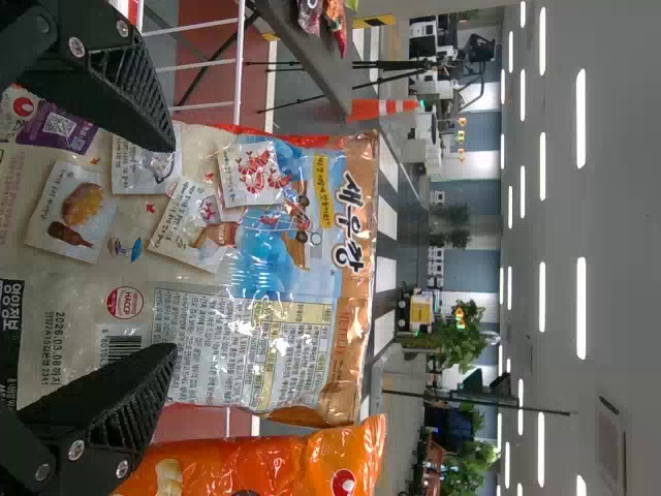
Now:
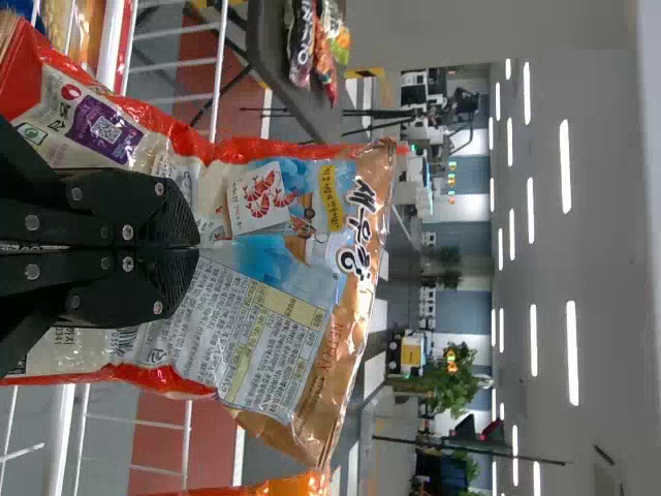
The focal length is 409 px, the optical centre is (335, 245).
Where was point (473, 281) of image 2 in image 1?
[482, 240]
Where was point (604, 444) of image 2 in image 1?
[609, 394]
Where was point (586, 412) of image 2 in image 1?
[592, 365]
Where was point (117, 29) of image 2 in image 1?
out of view
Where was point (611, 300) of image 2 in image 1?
[623, 255]
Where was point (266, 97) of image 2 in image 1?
[272, 50]
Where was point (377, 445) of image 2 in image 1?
[387, 399]
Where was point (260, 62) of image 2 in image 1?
[269, 7]
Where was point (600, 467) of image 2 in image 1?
[605, 416]
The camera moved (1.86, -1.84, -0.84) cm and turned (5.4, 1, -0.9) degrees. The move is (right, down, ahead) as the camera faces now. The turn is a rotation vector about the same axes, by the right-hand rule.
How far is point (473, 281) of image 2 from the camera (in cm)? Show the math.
Same point in image 1: (482, 240)
Lens distortion: small
Corrected for the turn = (482, 240) rotated by (-5.4, -1, 0.9) degrees = (474, 281)
Parallax in x = 474 - 473 = 1 px, too small to triangulate
Depth ≈ 699.9 cm
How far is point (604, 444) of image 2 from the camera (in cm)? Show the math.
Same point in image 1: (609, 394)
Lens distortion: small
Corrected for the turn = (609, 394) rotated by (-5.4, -1, 0.9) degrees = (607, 442)
Parallax in x = 607 - 604 = 3 px, too small to triangulate
Depth ≈ 345.4 cm
